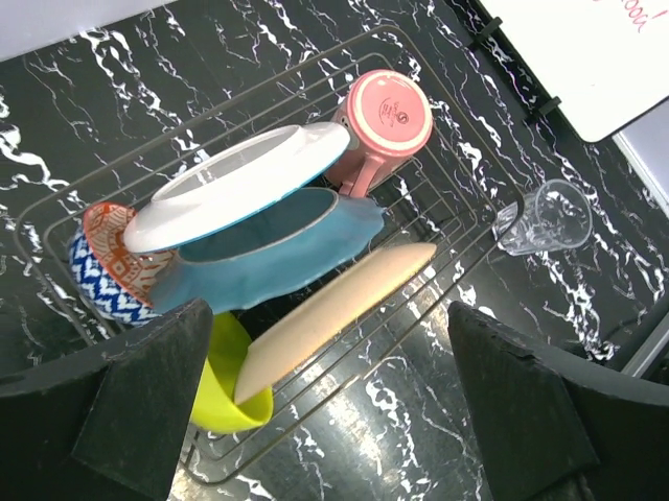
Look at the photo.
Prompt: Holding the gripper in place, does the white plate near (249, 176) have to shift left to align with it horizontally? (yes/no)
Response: No.

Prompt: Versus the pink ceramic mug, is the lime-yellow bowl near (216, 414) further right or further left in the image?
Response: Left.

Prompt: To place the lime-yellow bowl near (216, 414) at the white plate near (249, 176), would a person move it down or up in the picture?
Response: Up.

